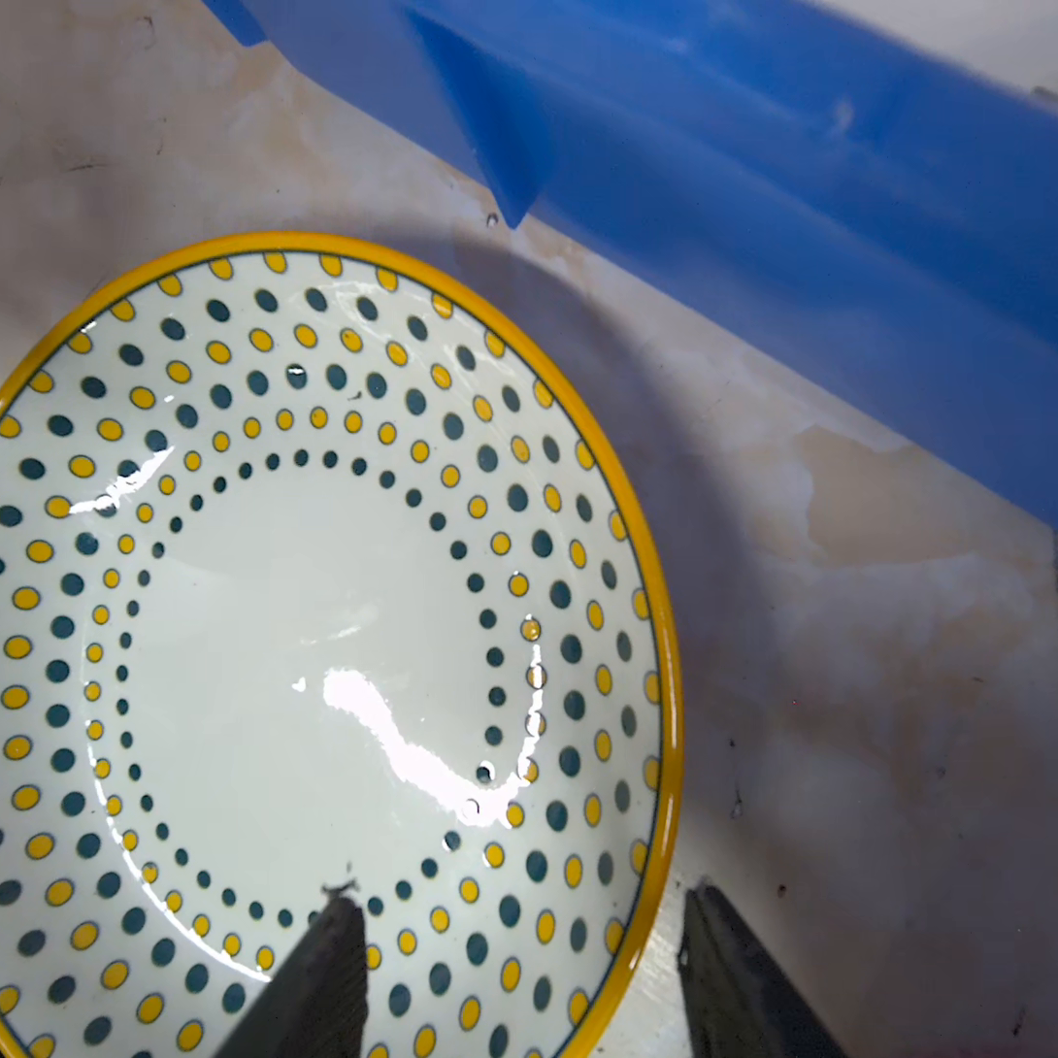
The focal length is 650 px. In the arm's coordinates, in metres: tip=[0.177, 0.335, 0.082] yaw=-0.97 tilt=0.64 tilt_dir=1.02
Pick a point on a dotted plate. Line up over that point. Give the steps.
Dotted plate: pixel (282, 646)
Spot straight below the gripper: (582, 820)
Gap right in the image ~ -0.088 m
Gap up in the image ~ 0.035 m
Image right, in the arm's axes = (cos(yaw), sin(yaw)) = (cos(-0.97), sin(-0.97)) = (0.565, -0.825)
Image up, in the arm's axes = (-sin(yaw), cos(yaw)) = (0.825, 0.565)
Move = gap right * image right + gap up * image up = -0.088 * (0.565, -0.825) + 0.035 * (0.825, 0.565) = (-0.021, 0.092) m
Goal = tip + move = (0.177, 0.335) + (-0.021, 0.092) = (0.156, 0.427) m
Distance to move = sqrt((-0.021)**2 + 0.092**2) = 0.094 m
Lined up before the move (within 0.02 m)? 0.094 >= 0.02, so no
